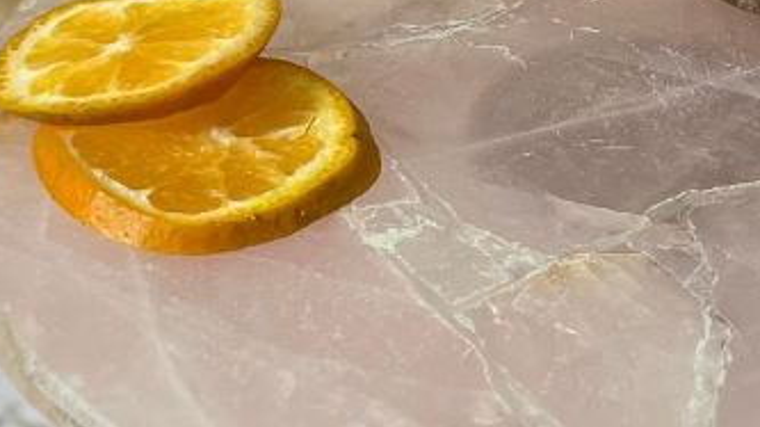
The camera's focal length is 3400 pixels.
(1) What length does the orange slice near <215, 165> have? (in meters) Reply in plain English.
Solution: Somewhere around 0.069 m.
